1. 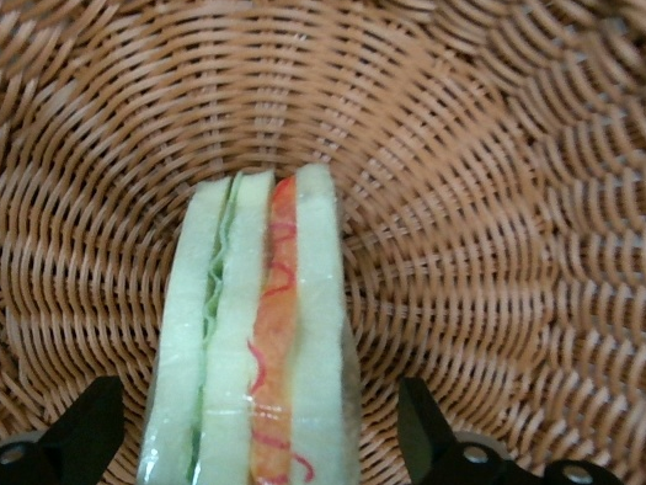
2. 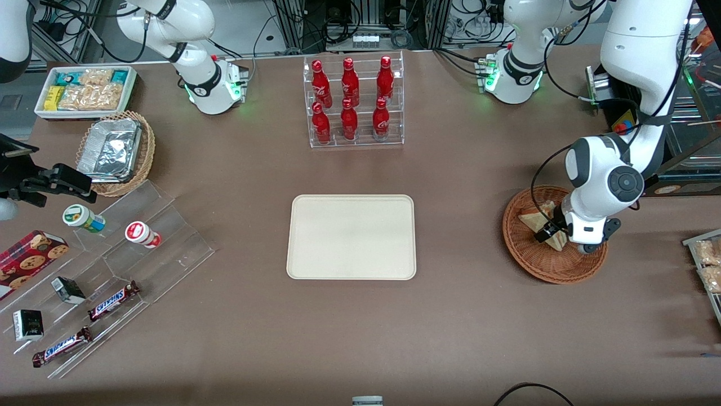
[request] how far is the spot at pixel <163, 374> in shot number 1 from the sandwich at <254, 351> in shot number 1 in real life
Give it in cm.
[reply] They're about 2.6 cm apart.
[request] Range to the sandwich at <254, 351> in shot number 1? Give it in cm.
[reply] Roughly 12.0 cm.
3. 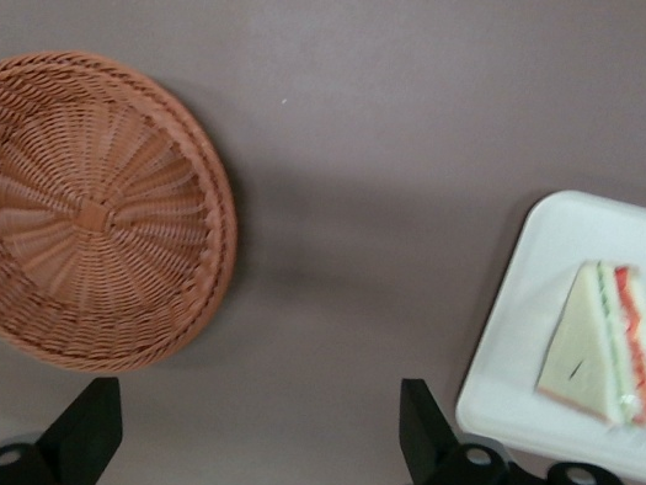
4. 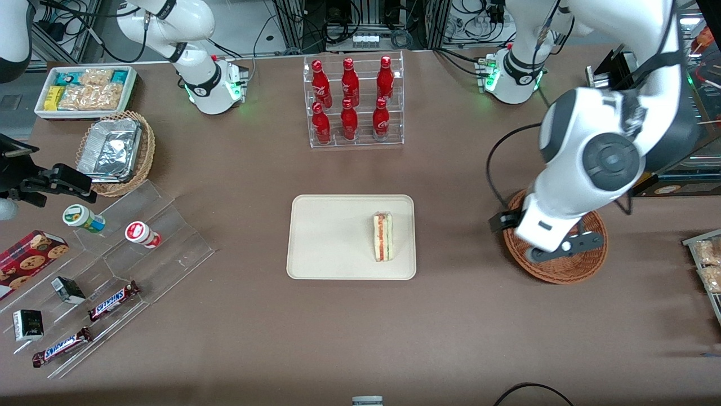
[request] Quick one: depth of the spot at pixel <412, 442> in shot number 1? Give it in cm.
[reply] That's 13.2 cm.
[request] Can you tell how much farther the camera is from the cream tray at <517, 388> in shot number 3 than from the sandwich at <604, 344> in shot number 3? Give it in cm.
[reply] 8.2 cm behind.
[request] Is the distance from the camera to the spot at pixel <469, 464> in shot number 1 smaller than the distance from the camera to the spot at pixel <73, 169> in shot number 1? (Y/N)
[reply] Y
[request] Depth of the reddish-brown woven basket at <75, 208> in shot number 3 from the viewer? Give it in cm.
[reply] Somewhere near 45.0 cm.
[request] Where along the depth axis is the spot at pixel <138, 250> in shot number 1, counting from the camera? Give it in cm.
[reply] Depth: 17.7 cm.
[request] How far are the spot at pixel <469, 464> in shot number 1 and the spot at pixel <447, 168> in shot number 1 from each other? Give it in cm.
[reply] The distance is about 9.8 cm.
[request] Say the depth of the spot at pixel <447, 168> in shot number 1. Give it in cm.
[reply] 16.8 cm.
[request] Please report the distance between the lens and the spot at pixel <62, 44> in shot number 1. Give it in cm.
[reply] 15.8 cm or so.
